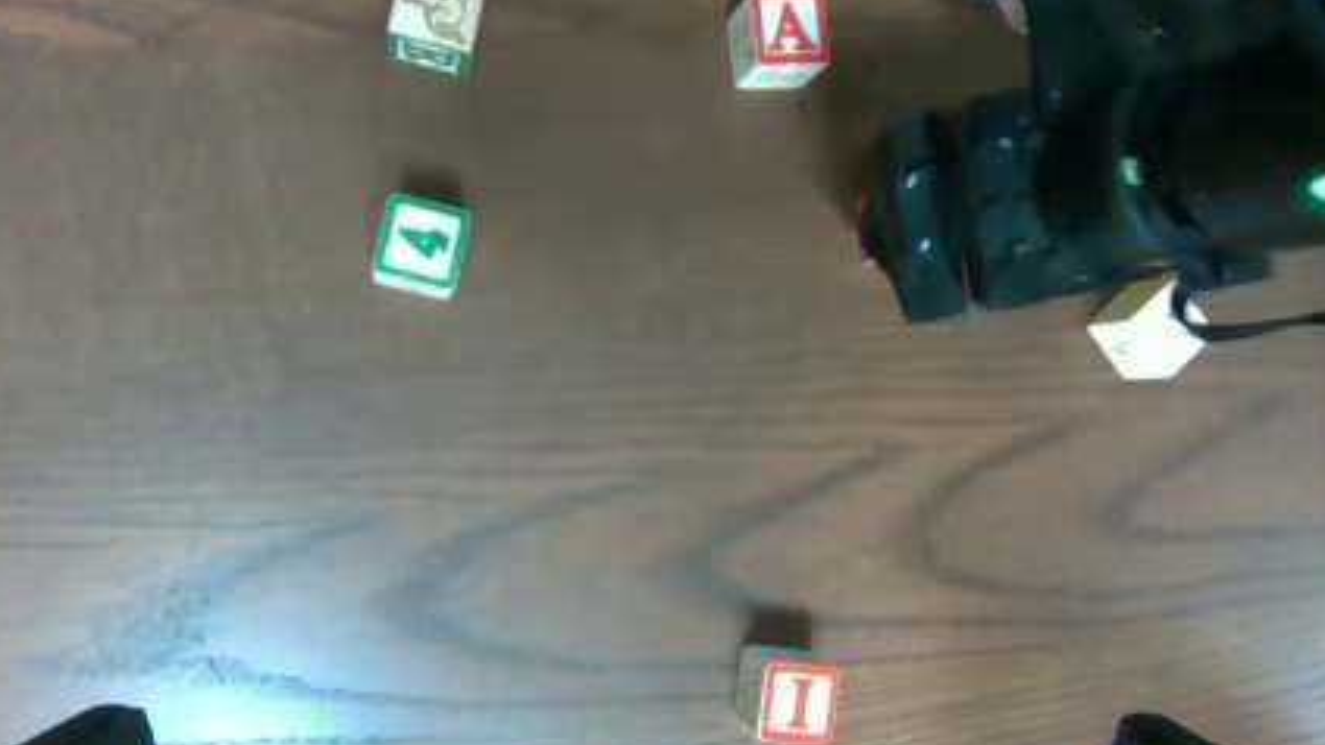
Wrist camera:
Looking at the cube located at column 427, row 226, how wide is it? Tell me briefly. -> 0.030 meters wide.
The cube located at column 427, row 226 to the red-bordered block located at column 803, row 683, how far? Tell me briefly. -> roughly 0.219 meters
